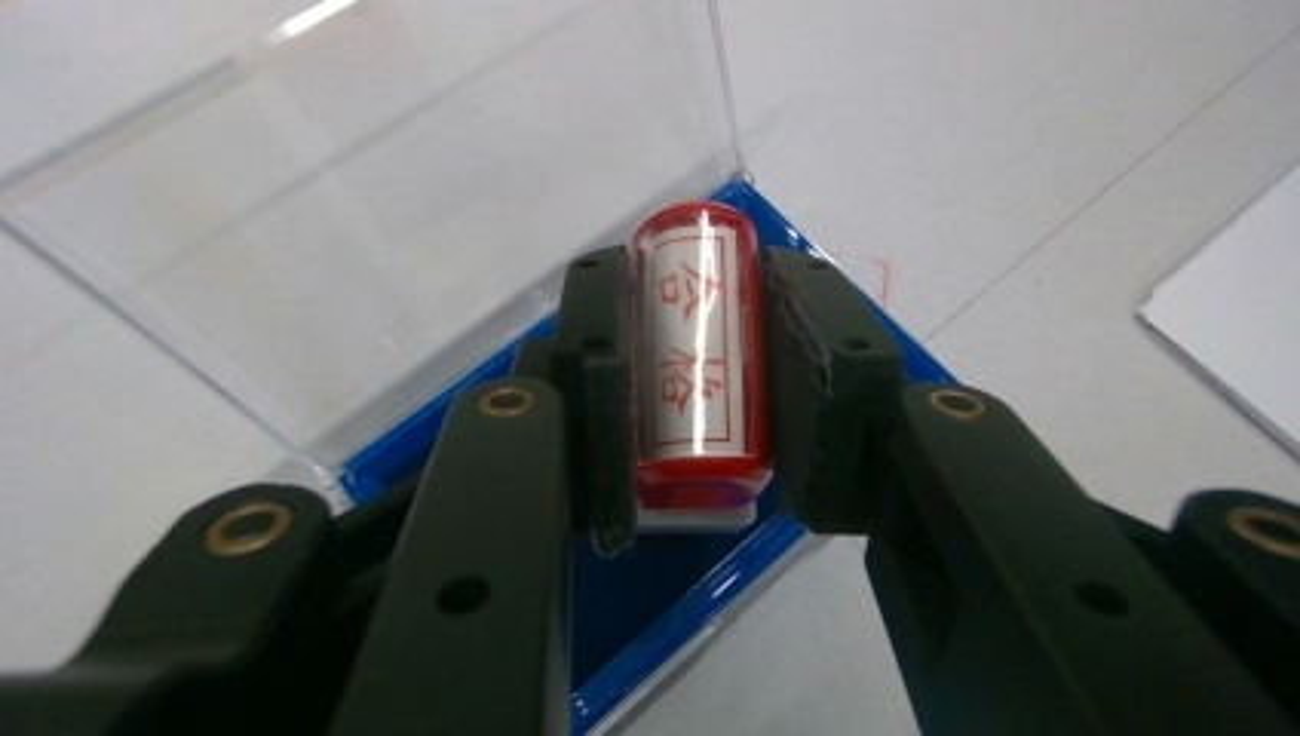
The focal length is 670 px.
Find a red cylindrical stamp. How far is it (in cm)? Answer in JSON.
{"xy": [697, 268], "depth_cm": 10.5}
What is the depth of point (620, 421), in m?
0.084
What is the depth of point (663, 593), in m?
0.150
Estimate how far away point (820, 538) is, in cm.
16.8
